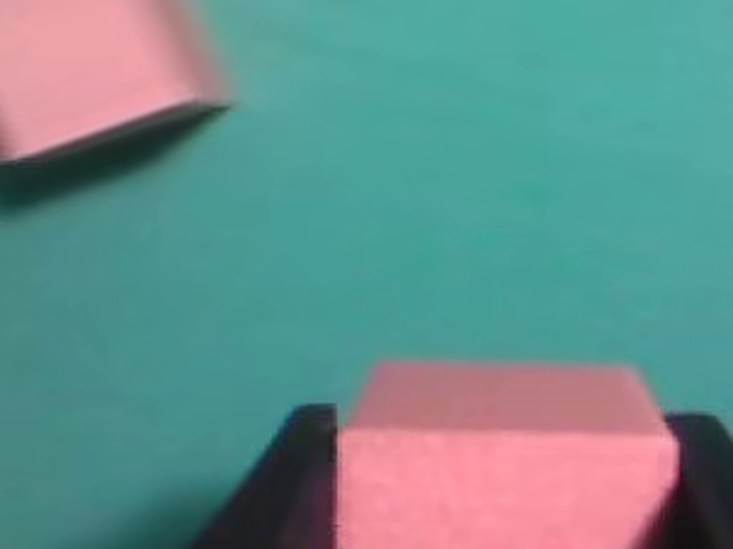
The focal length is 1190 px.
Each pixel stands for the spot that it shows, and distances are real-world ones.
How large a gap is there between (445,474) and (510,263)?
111 millimetres

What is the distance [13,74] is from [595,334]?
107mm

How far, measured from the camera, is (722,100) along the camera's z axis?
0.204 m

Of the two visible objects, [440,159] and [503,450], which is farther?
[440,159]

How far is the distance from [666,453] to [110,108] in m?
0.112

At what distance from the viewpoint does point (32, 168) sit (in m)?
0.219

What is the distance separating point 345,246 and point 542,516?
0.375 ft

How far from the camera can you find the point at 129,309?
0.220m

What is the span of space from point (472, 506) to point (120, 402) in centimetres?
12.8

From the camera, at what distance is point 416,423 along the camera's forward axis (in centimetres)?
10.8

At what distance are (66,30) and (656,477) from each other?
0.395ft

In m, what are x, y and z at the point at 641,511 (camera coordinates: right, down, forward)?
(0.024, 0.021, 0.105)

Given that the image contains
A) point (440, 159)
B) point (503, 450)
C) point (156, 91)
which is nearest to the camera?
point (503, 450)

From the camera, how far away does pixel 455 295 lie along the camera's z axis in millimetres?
215

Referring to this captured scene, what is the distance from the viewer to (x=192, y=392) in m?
0.222

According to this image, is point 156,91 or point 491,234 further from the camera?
point 491,234

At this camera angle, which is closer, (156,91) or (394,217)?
(156,91)

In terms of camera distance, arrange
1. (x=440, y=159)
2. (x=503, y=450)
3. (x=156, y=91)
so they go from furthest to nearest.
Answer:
(x=440, y=159), (x=156, y=91), (x=503, y=450)

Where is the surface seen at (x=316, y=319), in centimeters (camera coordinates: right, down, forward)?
(-0.9, 0.8, 21.8)

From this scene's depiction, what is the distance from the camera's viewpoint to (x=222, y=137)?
0.703 ft

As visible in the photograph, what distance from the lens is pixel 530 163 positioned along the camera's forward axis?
8.25 inches

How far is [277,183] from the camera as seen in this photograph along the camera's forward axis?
21.5cm

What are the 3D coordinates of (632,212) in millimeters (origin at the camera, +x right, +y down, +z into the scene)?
(47, -11, 209)
